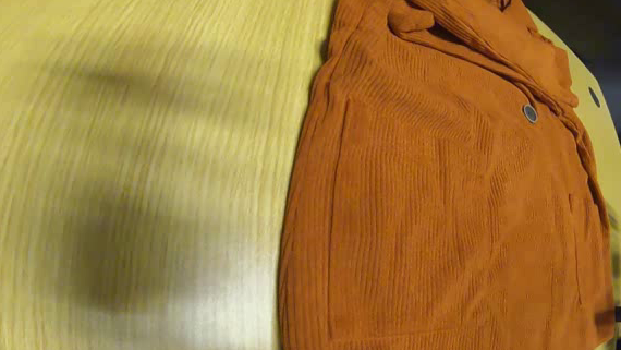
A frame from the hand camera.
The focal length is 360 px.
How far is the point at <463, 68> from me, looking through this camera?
around 25.6cm
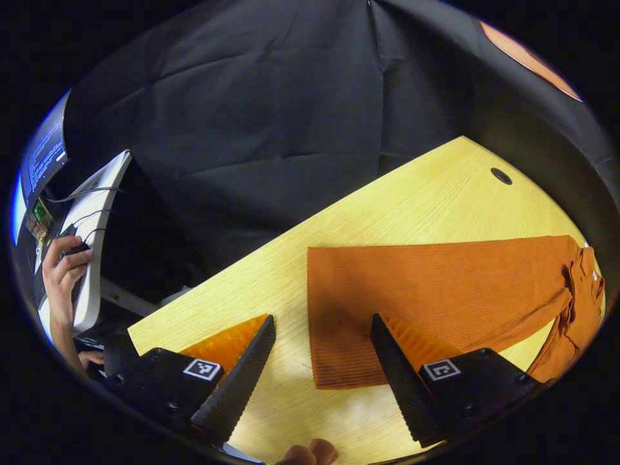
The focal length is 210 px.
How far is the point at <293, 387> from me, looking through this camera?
around 10.4cm
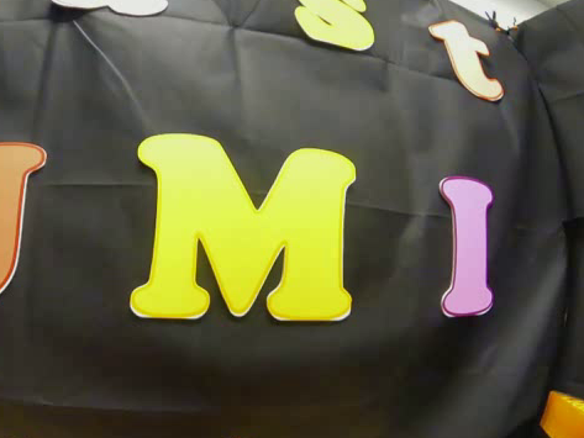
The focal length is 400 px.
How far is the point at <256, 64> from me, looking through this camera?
around 66.5cm
